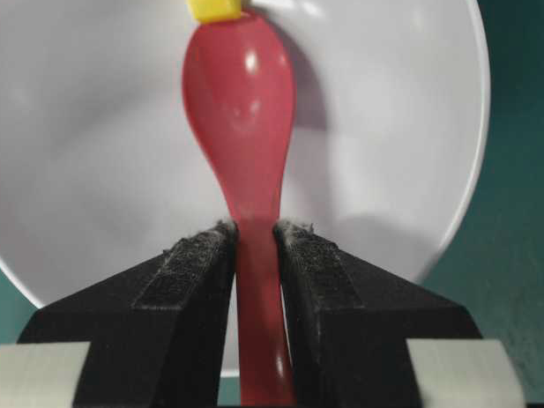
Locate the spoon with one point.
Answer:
[241, 88]

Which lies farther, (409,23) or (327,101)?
(327,101)

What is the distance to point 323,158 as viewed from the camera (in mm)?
206

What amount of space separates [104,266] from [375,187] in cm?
9.6

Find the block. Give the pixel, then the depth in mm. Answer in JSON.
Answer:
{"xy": [213, 3], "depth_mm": 188}

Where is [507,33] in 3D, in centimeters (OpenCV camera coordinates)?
(8.2, -6.0, 20.1)

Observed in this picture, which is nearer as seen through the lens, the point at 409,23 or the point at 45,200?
the point at 409,23

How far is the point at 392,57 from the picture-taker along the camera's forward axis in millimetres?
176

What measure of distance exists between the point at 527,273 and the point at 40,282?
172 mm

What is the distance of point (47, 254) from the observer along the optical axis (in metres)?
0.185

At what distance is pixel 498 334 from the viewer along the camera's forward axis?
0.722ft

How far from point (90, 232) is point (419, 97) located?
4.65 inches

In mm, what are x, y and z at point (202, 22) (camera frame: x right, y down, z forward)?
(-23, -61, 192)

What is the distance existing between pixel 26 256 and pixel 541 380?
193 millimetres

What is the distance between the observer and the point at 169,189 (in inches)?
8.47

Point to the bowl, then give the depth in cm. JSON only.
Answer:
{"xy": [93, 166], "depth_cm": 20.5}

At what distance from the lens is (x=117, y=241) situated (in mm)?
203

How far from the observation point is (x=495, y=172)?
21.0 centimetres

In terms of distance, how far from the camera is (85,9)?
18.5cm
